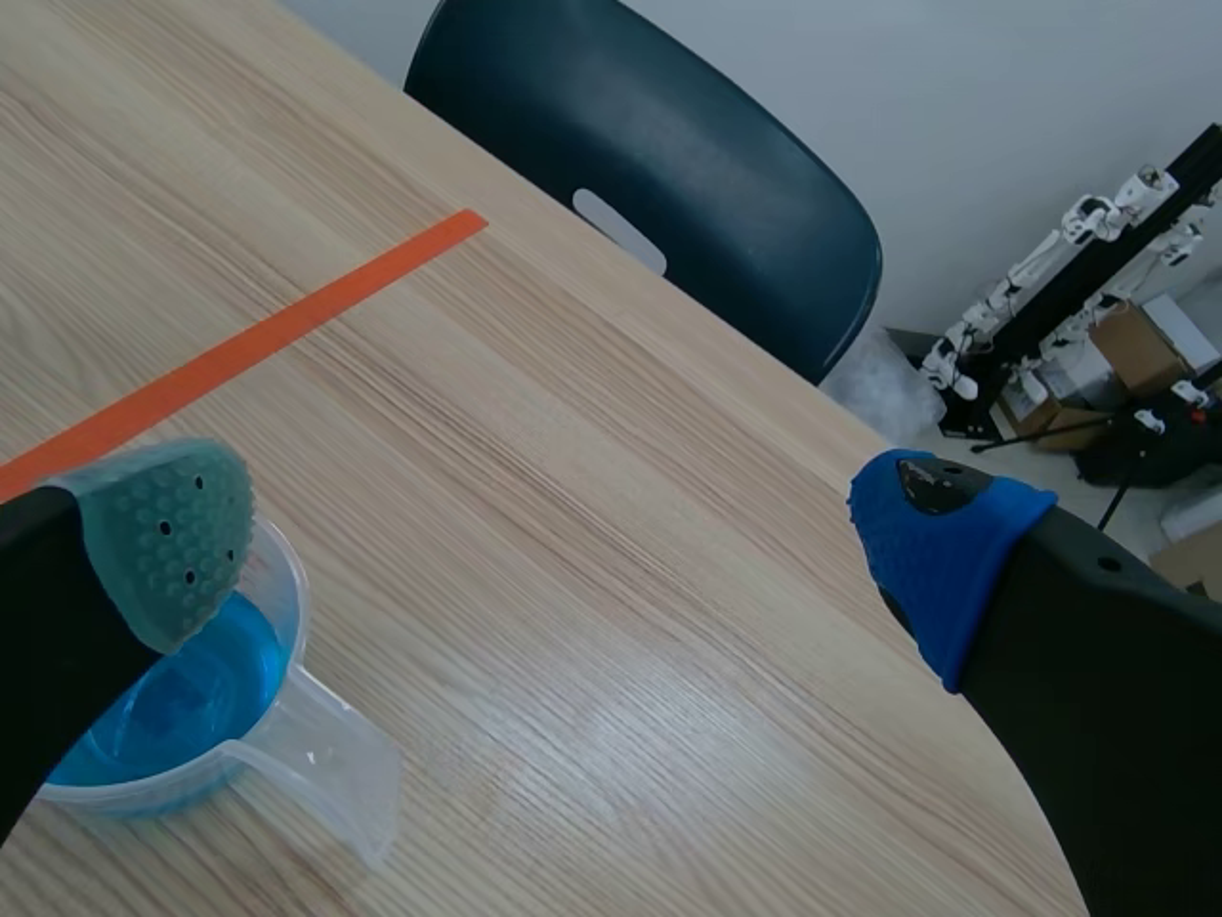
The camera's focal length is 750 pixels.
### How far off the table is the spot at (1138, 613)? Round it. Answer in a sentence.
Measured up from the table, the spot at (1138, 613) is at 27 centimeters.

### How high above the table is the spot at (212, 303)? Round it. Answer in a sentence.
The spot at (212, 303) is 0 centimeters above the table.

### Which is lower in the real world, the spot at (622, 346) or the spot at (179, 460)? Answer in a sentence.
The one that's lower is the spot at (622, 346).

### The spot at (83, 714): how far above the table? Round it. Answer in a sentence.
Relative to the table, the height of the spot at (83, 714) is 21 centimeters.

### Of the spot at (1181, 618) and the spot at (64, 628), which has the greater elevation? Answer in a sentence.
The one that's higher is the spot at (1181, 618).

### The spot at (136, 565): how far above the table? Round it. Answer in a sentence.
Measured up from the table, the spot at (136, 565) is at 22 centimeters.

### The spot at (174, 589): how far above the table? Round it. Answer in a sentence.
Relative to the table, the height of the spot at (174, 589) is 22 centimeters.

